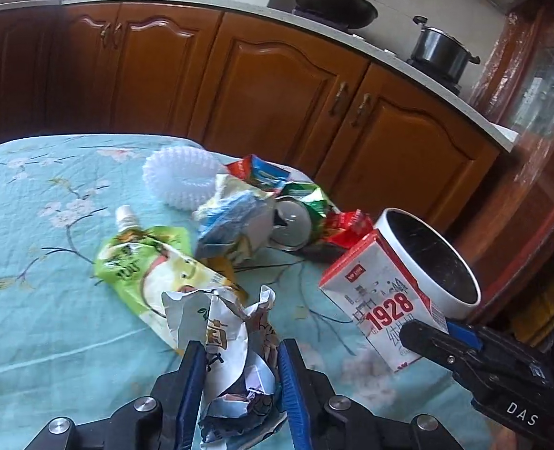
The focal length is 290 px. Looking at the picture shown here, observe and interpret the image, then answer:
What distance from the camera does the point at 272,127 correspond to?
0.87 m

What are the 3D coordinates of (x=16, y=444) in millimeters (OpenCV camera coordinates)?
(-131, 106, 71)

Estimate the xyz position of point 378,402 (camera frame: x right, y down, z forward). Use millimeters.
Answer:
(81, 129, 184)

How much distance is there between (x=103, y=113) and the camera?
999 mm

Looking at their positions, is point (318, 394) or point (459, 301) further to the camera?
point (459, 301)

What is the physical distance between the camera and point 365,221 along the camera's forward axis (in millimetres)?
291

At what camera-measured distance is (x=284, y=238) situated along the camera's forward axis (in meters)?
0.29

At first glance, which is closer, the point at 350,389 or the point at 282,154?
the point at 350,389

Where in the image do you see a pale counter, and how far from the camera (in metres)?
[419,76], 0.651 metres

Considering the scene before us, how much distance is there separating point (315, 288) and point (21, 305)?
0.24 metres

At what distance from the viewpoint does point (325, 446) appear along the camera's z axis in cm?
5.7

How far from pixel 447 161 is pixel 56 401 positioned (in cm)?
93.7

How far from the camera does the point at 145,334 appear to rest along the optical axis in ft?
0.54

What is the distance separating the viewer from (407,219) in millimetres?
470

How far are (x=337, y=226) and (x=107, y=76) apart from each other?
112.2cm

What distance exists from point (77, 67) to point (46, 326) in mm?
1291

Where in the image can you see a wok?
(333, 0)

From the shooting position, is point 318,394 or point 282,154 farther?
point 282,154

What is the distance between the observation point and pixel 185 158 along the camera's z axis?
25.4 centimetres
